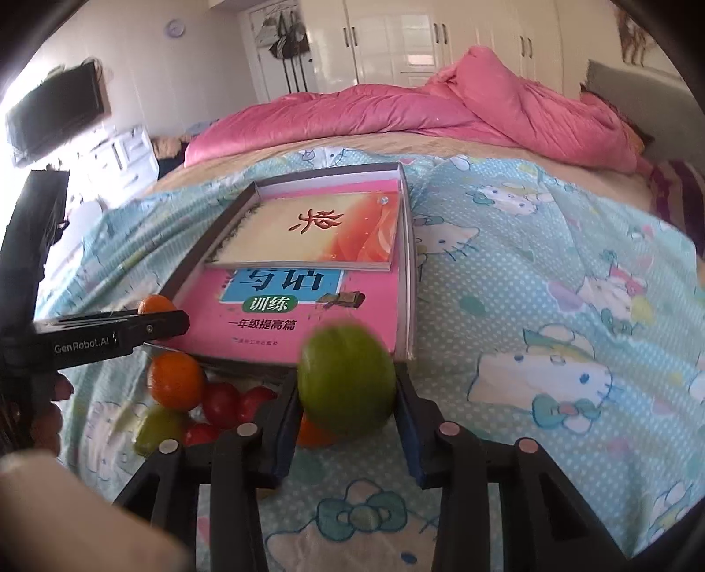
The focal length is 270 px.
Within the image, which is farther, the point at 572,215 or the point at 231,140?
the point at 231,140

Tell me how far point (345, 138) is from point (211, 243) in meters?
0.51

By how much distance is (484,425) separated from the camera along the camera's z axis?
0.407 feet

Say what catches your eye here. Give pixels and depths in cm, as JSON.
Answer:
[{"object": "green fruit", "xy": [154, 429], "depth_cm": 12.3}, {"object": "green apple", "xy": [347, 379], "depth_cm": 9.2}, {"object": "orange tangerine", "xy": [175, 379], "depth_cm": 13.2}, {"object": "Hello Kitty sheet", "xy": [551, 308], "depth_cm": 17.1}]

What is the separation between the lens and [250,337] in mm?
199

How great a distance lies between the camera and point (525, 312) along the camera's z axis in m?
0.18

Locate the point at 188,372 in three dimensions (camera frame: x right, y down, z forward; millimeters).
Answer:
(-97, 39, 140)

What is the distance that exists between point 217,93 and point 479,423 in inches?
124.22

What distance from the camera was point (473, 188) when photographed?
0.32m

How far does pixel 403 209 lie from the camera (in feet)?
0.86

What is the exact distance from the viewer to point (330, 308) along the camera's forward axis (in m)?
0.21

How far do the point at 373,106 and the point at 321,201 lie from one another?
0.47 meters

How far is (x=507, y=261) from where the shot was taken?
197mm

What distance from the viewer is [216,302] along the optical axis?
0.23m

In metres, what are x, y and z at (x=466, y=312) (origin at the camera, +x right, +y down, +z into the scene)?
(0.088, 0.003, 0.191)

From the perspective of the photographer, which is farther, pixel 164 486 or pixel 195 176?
pixel 195 176

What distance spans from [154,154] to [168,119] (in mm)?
638
